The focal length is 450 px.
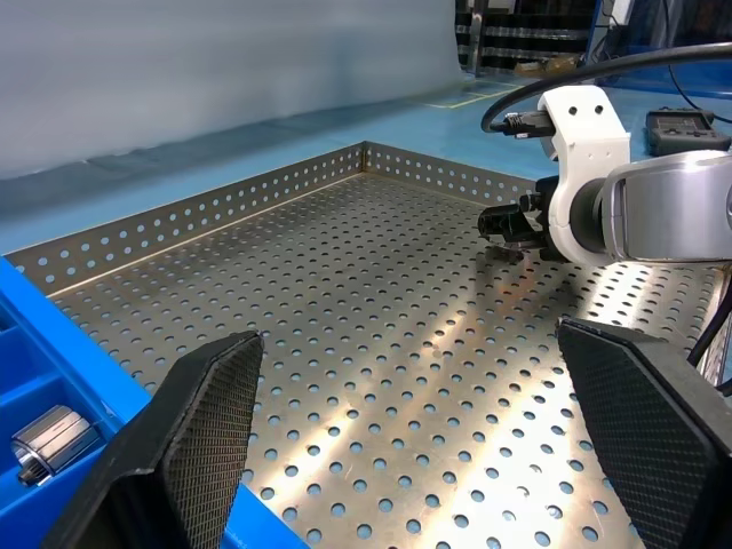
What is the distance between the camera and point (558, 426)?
0.241 m

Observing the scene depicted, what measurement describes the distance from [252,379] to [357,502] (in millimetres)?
132

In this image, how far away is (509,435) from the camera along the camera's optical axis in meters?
0.234

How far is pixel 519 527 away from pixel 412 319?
146 mm

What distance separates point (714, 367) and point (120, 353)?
0.368 meters

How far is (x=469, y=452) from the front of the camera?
0.735 ft

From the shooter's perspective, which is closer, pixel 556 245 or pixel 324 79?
pixel 556 245

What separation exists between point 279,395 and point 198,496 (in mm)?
187

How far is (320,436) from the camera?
0.231 metres

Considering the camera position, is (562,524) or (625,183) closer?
(562,524)

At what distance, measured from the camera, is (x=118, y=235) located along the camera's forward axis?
364mm

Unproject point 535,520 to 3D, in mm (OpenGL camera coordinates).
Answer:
(76, -109, -199)

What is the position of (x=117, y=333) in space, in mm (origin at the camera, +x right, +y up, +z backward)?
(-165, -37, -298)

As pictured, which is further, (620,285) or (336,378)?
(620,285)

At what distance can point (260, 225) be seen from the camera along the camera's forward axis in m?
0.437

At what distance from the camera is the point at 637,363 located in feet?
0.248

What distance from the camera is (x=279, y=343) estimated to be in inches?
11.50

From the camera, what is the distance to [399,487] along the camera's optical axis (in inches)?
8.15

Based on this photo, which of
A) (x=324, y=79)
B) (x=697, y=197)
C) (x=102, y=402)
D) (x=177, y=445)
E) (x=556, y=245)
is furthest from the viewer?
(x=324, y=79)

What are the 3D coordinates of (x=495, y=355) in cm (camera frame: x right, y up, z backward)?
(8.2, -4.9, -28.5)

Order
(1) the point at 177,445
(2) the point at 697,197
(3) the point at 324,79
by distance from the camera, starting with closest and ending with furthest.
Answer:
1. (1) the point at 177,445
2. (2) the point at 697,197
3. (3) the point at 324,79

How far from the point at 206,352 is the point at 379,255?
1.004 feet

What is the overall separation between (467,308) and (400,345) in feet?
0.219
